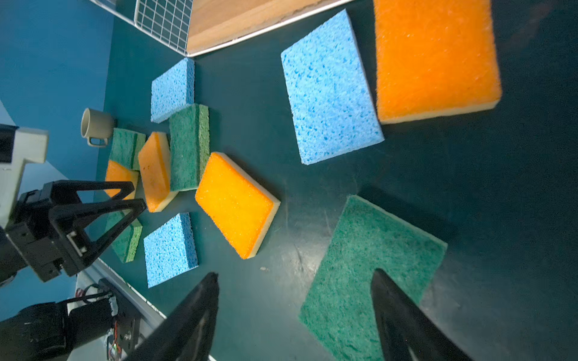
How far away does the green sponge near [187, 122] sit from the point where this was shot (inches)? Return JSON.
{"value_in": 11.8}
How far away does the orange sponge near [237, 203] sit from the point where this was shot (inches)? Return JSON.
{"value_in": 9.3}
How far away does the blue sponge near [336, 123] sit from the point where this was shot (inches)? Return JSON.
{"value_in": 7.3}
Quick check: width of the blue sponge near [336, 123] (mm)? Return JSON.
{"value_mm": 77}
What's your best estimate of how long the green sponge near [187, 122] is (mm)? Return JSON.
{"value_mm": 114}
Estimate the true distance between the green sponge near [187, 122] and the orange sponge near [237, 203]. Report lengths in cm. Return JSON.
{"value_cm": 15.1}
